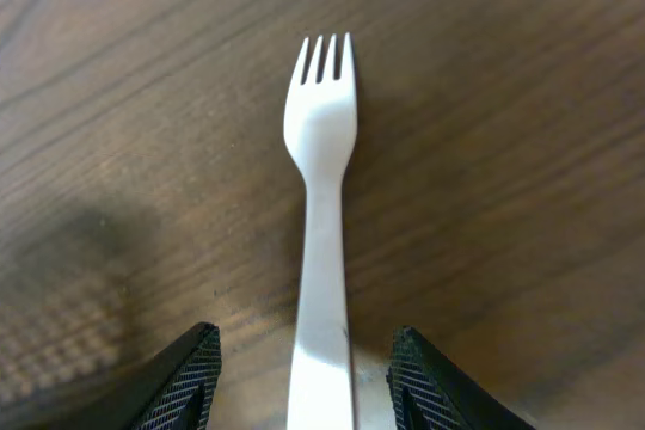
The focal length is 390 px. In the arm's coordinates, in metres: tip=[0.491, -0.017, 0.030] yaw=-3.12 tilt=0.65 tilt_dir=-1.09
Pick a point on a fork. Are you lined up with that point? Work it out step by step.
Fork: at (321, 105)
Going straight down, the gripper lands at: (337, 334)
Error right in the image ≈ -0.004 m
Error up in the image ≈ 0.078 m
Image right, in the arm's axes = (cos(yaw), sin(yaw)) = (cos(-3.12), sin(-3.12)) = (-1.000, -0.022)
Image up, in the arm's axes = (-sin(yaw), cos(yaw)) = (0.022, -1.000)
Move = error right × image right + error up × image up = -0.004 × (-1.000, -0.022) + 0.078 × (0.022, -1.000) = (0.006, -0.078) m
Goal = tip + move = (0.491, -0.017) + (0.006, -0.078) = (0.497, -0.095) m
Distance to move = √(0.006² + (-0.078)²) = 0.078 m
Lined up (within 0.02 m)? 0.078 ≥ 0.02, so no
